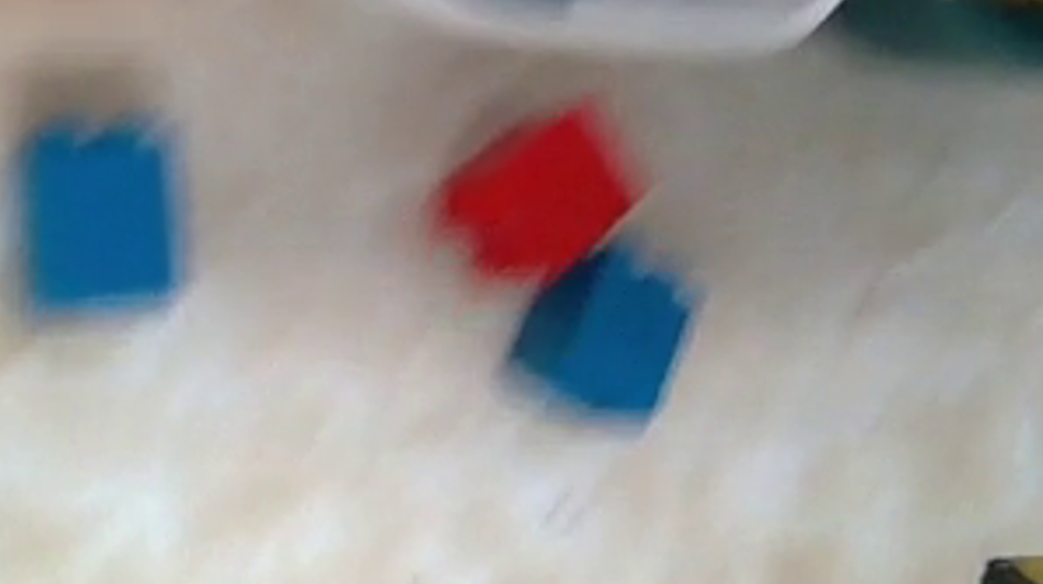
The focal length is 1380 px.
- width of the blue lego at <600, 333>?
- It measures about 3.9cm.
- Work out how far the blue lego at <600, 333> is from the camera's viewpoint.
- 35.9cm from the camera.
